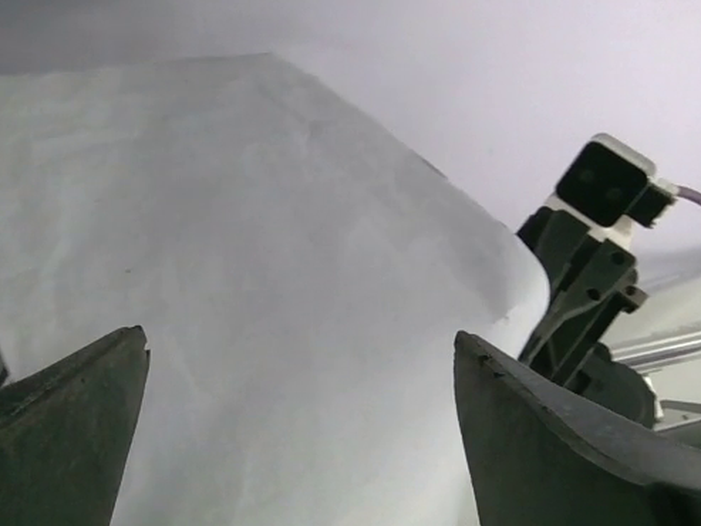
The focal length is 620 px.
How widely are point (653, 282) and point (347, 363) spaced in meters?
0.76

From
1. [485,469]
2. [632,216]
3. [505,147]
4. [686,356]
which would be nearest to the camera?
[485,469]

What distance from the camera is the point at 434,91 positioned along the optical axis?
645mm

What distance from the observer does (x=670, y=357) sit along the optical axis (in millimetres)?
804

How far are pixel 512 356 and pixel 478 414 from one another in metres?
0.14

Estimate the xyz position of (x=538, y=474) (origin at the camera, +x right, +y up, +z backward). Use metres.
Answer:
(0.028, -0.031, -0.091)

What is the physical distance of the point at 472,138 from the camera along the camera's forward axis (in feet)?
2.24

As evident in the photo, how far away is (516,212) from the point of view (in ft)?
2.45

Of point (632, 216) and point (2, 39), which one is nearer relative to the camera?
point (632, 216)

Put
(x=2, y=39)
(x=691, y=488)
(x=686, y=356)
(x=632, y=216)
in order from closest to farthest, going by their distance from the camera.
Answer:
(x=691, y=488) < (x=632, y=216) < (x=2, y=39) < (x=686, y=356)

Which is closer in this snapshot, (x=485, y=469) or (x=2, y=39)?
(x=485, y=469)

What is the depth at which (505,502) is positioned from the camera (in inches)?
4.19

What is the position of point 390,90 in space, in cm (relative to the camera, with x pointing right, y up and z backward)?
(4.0, 17.7, -63.6)

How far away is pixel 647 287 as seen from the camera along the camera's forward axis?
0.86 m

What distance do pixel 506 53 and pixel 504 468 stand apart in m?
0.61

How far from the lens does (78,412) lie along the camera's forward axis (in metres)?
0.10

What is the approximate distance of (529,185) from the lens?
0.73m

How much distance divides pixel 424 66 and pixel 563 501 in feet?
1.96

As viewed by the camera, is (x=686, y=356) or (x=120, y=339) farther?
(x=686, y=356)

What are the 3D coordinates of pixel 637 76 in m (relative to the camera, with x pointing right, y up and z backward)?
(0.316, 0.206, -0.692)

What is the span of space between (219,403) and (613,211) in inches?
10.62

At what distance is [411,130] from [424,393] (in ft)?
1.57

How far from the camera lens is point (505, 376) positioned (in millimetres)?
110
